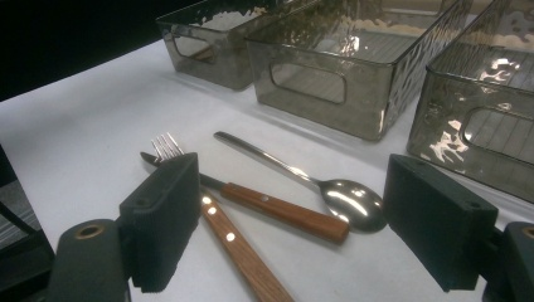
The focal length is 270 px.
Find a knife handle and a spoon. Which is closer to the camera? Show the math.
Knife handle: pixel (323, 225), depth ≈ 17.9 cm
Spoon: pixel (353, 201), depth ≈ 20.0 cm
Compare the depths: 17.9 < 20.0
Answer: knife handle
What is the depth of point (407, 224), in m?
0.087
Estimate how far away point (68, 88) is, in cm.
42.9
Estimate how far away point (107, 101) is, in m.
0.381
